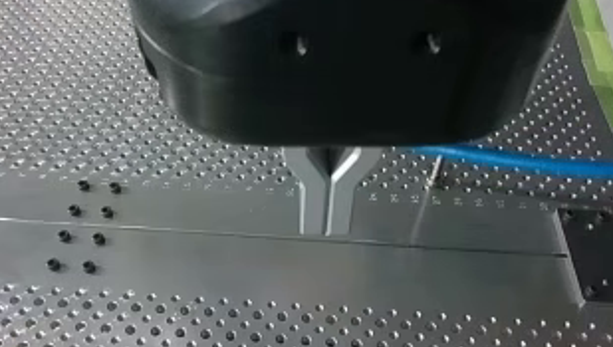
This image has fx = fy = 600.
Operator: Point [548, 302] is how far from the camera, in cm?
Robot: 51.2 cm, roughly.
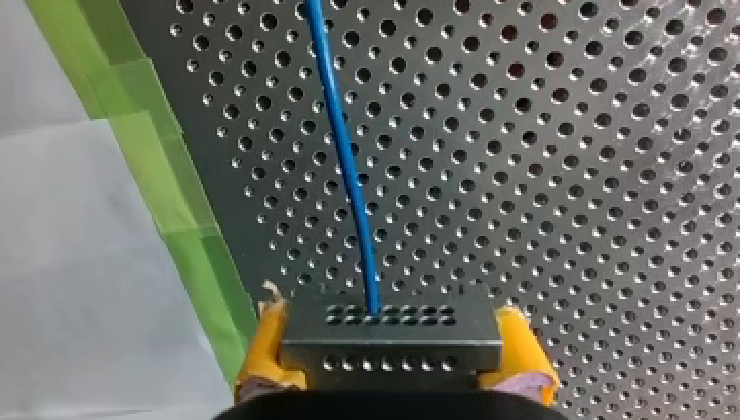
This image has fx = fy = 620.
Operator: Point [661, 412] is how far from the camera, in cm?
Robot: 44.3 cm, roughly.
